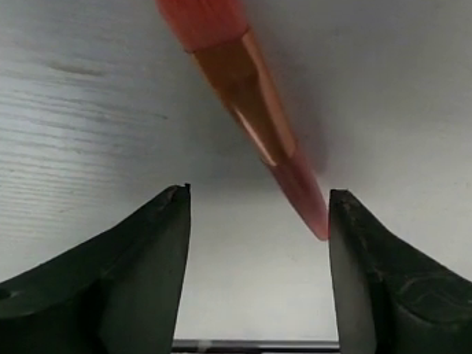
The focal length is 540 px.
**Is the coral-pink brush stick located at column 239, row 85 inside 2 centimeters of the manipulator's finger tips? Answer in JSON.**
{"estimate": false}

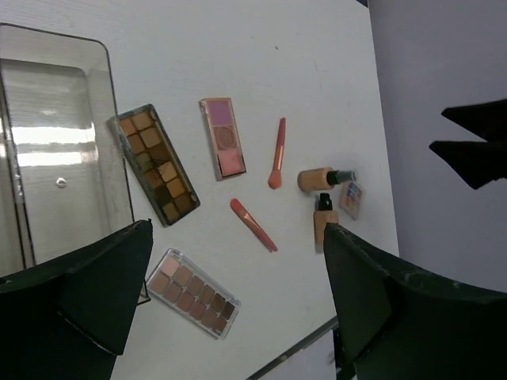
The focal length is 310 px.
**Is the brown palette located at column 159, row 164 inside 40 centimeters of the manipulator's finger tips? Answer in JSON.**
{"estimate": true}

